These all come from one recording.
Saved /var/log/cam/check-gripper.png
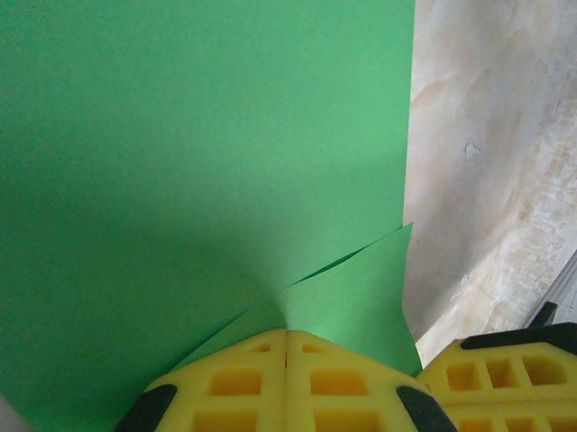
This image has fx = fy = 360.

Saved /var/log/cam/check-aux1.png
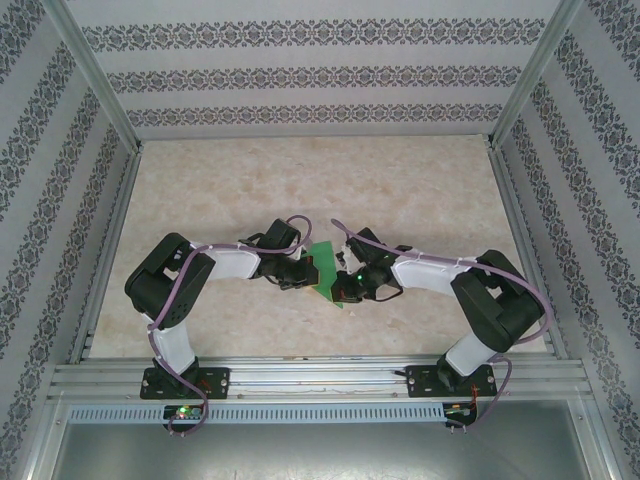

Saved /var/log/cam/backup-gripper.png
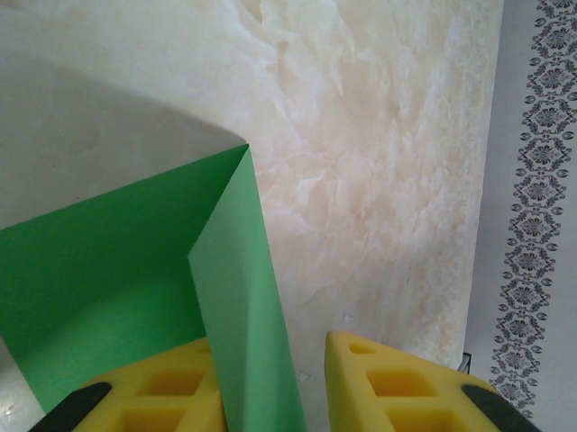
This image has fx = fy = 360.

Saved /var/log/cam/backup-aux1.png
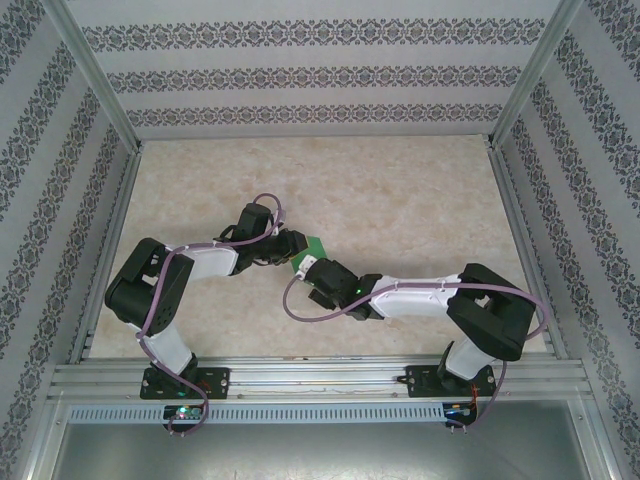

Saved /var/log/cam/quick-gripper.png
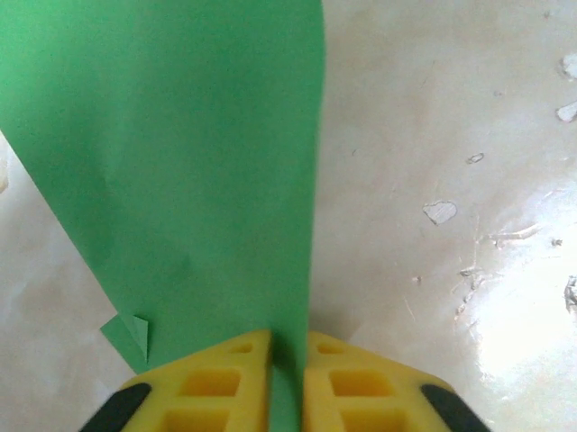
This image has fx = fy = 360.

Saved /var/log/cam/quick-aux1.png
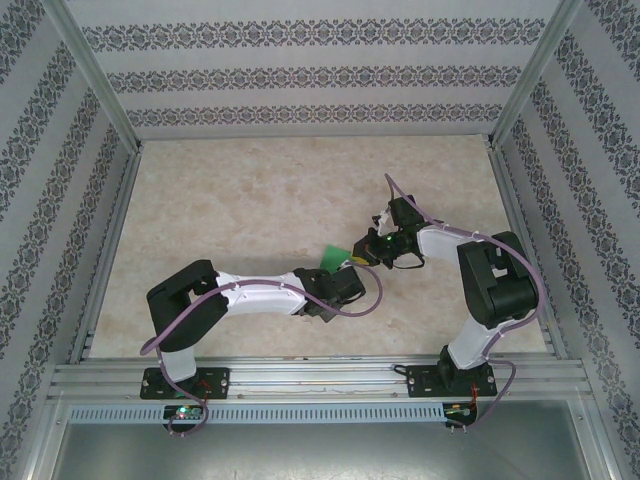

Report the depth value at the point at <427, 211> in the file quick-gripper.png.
~10 cm.

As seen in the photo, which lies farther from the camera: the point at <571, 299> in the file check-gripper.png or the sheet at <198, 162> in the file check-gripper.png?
The point at <571, 299> in the file check-gripper.png.

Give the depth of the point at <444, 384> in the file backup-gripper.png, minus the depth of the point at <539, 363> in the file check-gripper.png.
-5 cm.

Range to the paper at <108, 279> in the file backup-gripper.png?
~11 cm.

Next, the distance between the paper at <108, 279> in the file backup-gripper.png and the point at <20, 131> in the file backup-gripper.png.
~5 cm.

